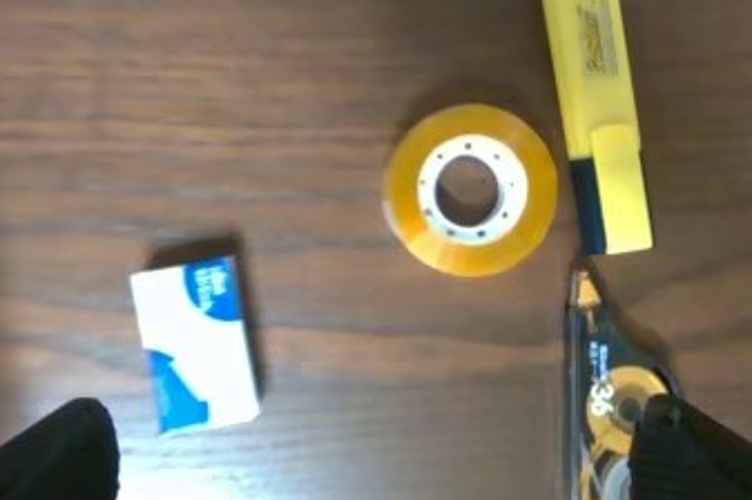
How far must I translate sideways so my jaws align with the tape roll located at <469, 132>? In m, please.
0.033 to the right
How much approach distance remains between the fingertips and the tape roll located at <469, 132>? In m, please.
0.150
